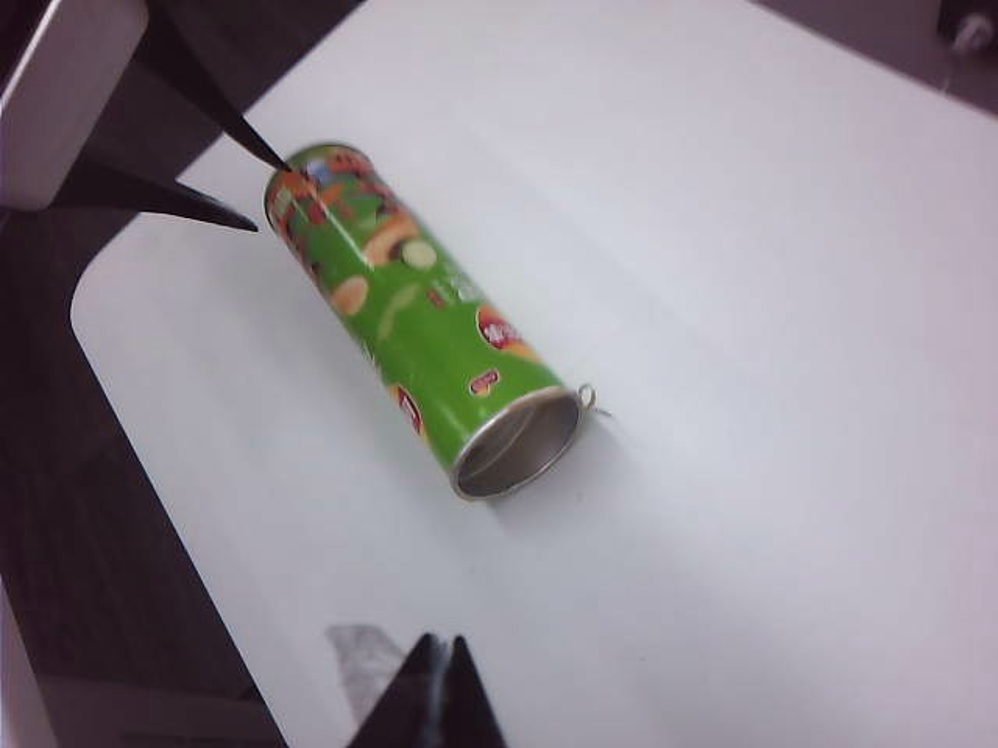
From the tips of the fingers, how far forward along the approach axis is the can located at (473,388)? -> 7.5 inches.
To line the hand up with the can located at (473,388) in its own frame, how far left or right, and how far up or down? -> Left by 0.4 inches and down by 3.2 inches.
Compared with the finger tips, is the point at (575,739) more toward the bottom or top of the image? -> Bottom.
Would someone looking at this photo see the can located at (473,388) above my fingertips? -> Yes.
